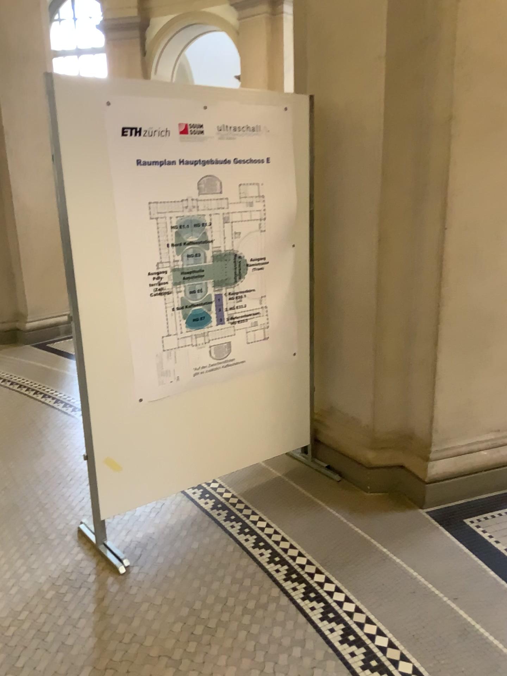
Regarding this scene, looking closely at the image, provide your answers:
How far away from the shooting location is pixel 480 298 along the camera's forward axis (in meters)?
2.62

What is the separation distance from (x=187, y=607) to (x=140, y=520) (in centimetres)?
61

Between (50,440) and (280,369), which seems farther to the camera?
(50,440)

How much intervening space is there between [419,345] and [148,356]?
130 cm

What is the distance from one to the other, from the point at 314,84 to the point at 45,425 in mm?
2694

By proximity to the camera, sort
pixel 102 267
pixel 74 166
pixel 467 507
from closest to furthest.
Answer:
pixel 74 166 < pixel 102 267 < pixel 467 507

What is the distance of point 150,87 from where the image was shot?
2211 mm

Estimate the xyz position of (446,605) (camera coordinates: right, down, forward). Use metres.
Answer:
(0.71, 1.00, 2.09)

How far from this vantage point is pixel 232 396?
274cm

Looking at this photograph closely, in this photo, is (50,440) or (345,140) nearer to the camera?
(345,140)

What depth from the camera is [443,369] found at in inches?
106

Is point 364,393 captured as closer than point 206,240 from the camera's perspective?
No

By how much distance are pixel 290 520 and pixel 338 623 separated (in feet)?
2.18

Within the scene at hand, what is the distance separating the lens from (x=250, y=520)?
264cm

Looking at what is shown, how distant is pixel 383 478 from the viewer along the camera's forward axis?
2.86m

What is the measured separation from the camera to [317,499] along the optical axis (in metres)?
2.81

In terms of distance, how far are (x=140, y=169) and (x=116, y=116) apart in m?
0.21

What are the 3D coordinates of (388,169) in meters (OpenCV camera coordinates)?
(0.61, -0.76, 2.55)

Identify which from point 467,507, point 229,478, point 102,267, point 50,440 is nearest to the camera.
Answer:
point 102,267

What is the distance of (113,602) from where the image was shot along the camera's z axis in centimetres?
214

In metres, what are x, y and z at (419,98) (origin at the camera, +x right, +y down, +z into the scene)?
(0.72, -1.04, 2.44)

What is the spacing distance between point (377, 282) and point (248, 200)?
74 cm

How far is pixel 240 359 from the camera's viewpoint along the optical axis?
272cm
